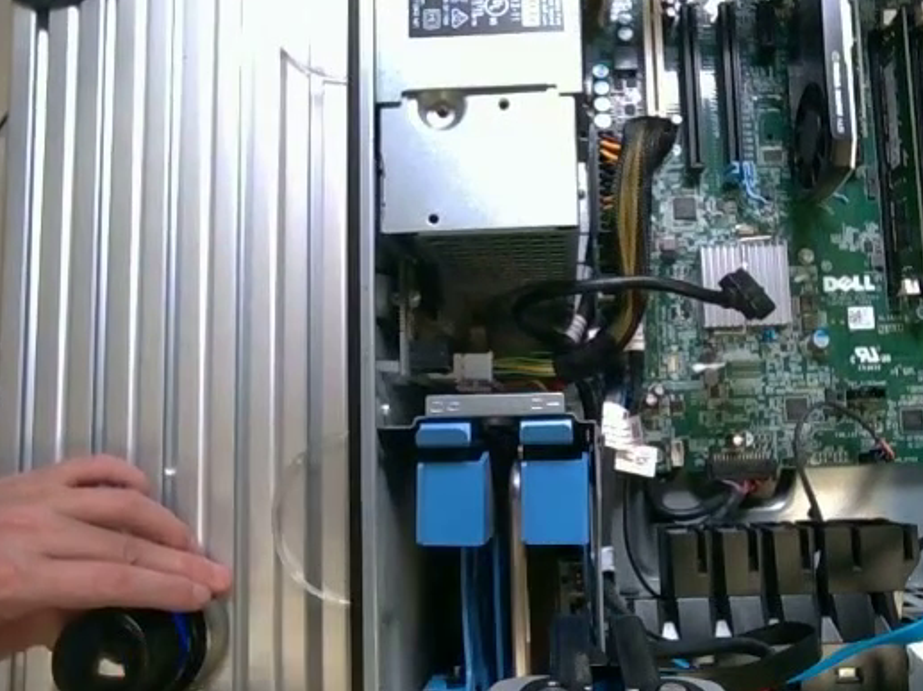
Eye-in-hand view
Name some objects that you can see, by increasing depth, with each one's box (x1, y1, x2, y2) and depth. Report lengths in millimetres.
1. black power cable: [511, 268, 777, 380]; 302 mm
2. black power cable: [643, 477, 746, 527]; 345 mm
3. ribbed aluminum panel: [700, 239, 793, 329]; 355 mm
4. black RAM slot: [868, 32, 900, 296]; 362 mm
5. black RAM slot: [678, 4, 705, 177]; 369 mm
6. black RAM slot: [714, 2, 743, 166]; 369 mm

